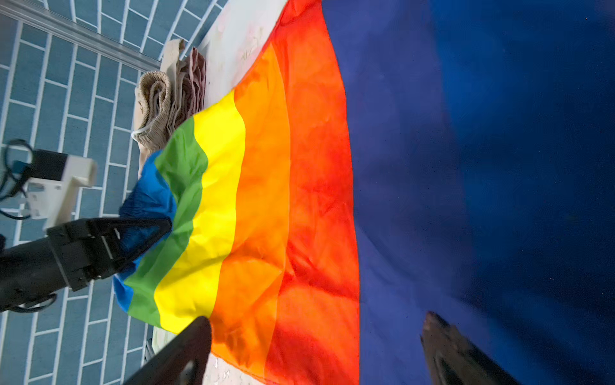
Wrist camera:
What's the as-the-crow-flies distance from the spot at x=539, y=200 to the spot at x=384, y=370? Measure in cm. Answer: 11.8
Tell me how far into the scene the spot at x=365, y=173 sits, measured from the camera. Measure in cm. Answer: 15.0
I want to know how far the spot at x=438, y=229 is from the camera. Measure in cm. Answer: 11.8
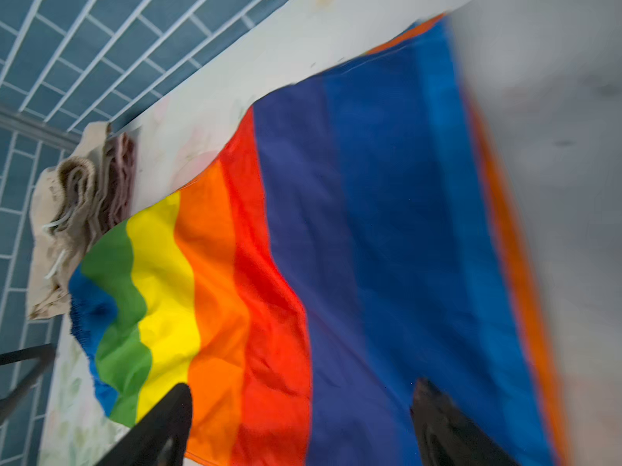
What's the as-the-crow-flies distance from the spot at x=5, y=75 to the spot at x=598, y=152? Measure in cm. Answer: 81.4
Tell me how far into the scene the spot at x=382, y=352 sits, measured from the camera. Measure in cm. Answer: 17.1
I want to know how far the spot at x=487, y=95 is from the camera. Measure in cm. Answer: 19.5
